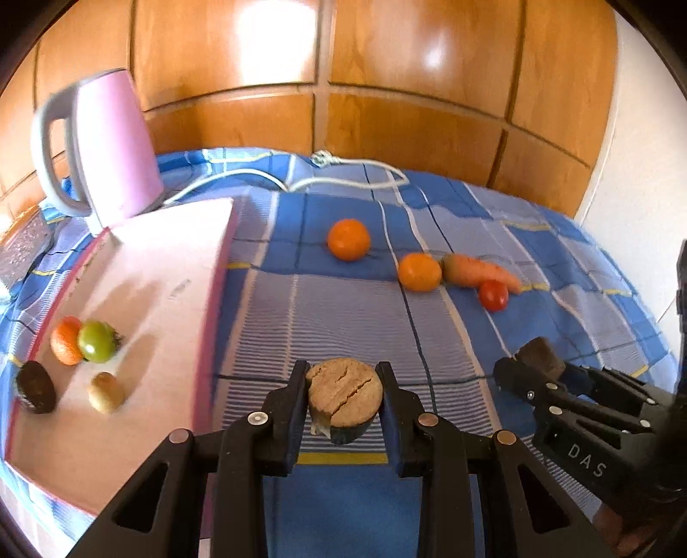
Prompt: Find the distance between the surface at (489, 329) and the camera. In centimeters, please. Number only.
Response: 20.0

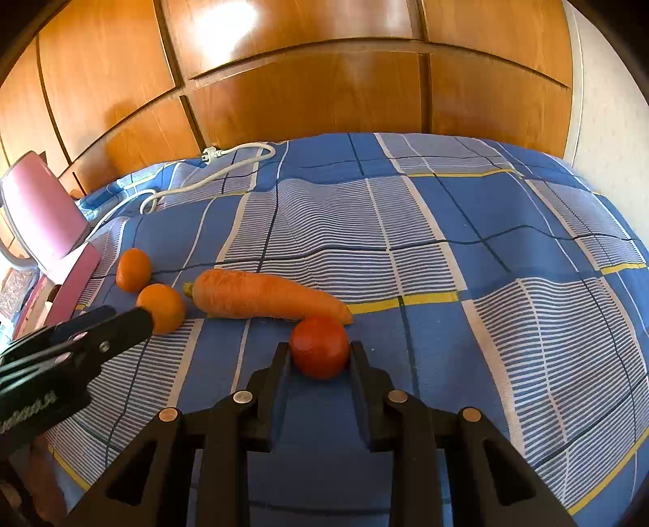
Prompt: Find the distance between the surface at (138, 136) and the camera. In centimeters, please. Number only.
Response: 32.0

